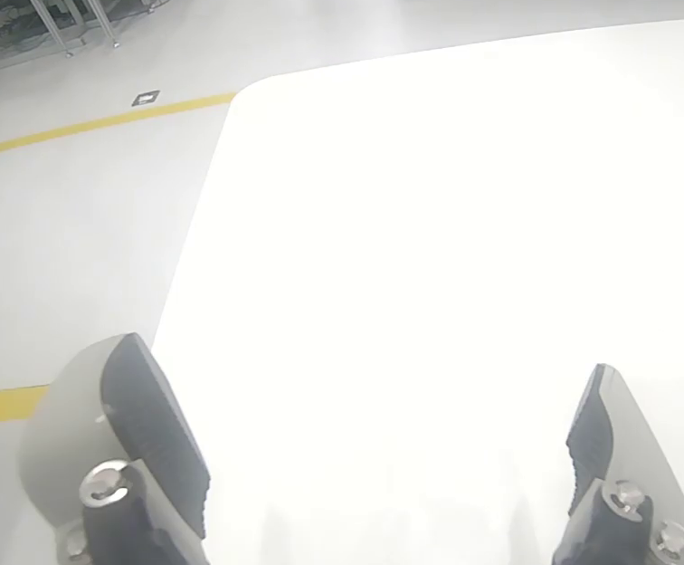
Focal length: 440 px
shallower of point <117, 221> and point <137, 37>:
point <117, 221>
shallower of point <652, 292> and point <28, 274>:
point <652, 292>
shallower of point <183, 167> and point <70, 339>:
point <70, 339>
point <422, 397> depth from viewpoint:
0.23 metres
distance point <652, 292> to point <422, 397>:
0.15 metres
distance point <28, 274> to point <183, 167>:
0.73 metres
